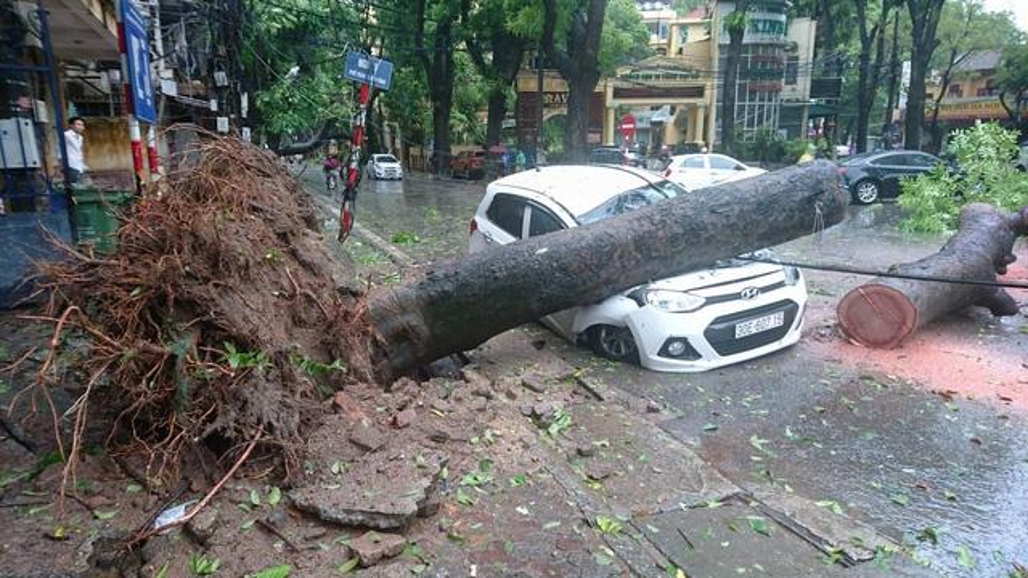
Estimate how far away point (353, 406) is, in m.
4.340
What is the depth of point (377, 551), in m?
3.127
